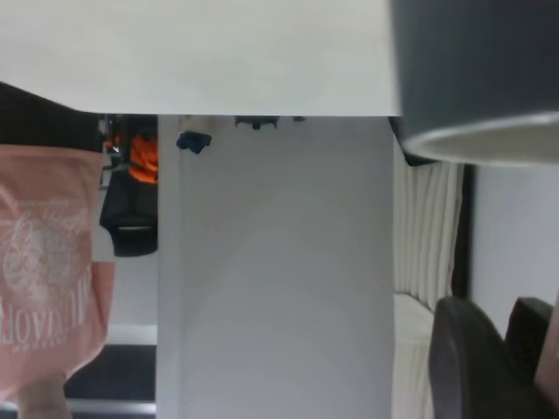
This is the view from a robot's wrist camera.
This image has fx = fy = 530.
### Depth of the spot at (495,305) from the viewer?
93 cm

### Where along the depth axis is the spot at (127,348), counting from the camera?
308 cm

### Tell me the distance from the viewpoint to the spot at (208,79).
40 cm

### Work out which of the spot at (196,392) and the spot at (110,356) is closer to the camera.
the spot at (196,392)

### Say the depth of the spot at (296,238).
126 cm

### camera to the spot at (372,218) distance pls
125 cm

### How much distance lies between the spot at (495,305) and the spot at (127,348), point to point?
256 cm

### What is the Euclidean distance between the spot at (296,238) and the spot at (110,356)?
221 cm

